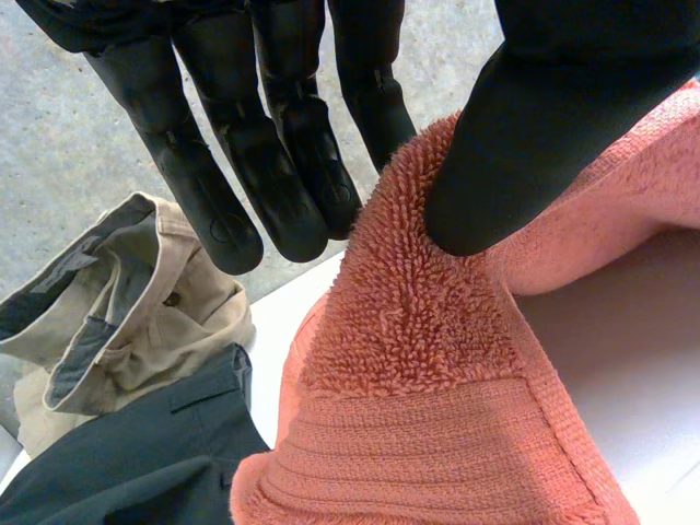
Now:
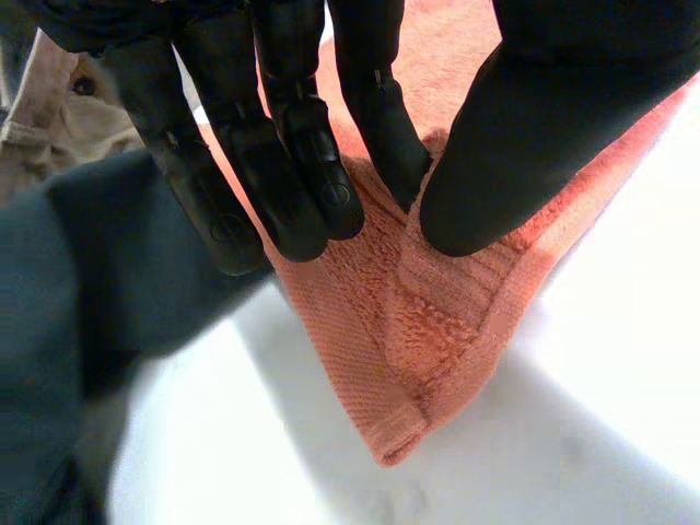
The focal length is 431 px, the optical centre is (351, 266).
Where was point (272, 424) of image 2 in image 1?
out of view
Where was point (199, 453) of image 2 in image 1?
out of view
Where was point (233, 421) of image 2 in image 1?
out of view
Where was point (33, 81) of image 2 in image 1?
[132, 318]
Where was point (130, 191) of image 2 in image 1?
[168, 499]
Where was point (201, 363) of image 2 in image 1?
out of view
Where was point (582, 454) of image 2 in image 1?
out of view
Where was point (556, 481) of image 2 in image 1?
out of view
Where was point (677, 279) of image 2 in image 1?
out of view
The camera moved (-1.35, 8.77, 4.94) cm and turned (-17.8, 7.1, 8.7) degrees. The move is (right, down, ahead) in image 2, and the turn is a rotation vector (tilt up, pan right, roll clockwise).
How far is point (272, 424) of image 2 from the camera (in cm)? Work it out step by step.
Same point in image 1: out of view, so can't triangulate
Depth by eye ≈ 17.1 cm
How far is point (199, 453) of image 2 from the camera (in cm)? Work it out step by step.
Same point in image 1: out of view, so can't triangulate
Depth by eye ≈ 17.5 cm
